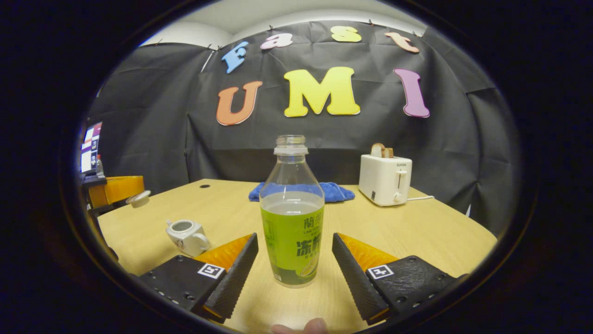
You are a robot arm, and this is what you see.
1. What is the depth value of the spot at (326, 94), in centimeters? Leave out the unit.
62.0
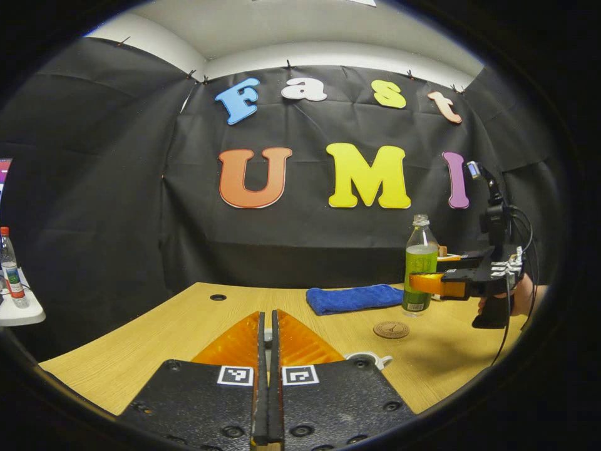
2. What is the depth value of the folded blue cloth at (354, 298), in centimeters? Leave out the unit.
56.3
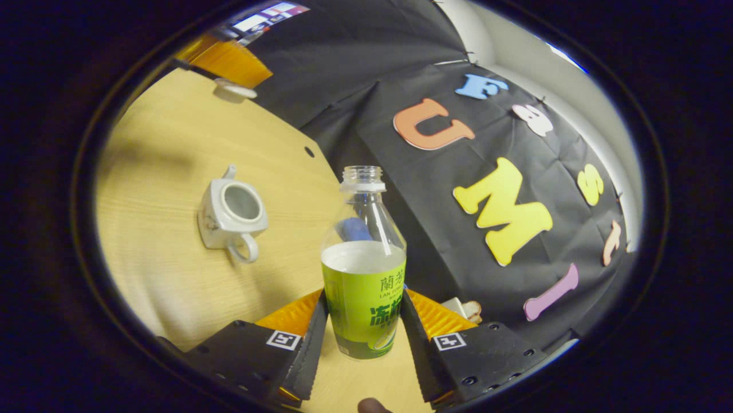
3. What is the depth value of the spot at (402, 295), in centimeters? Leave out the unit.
12.6
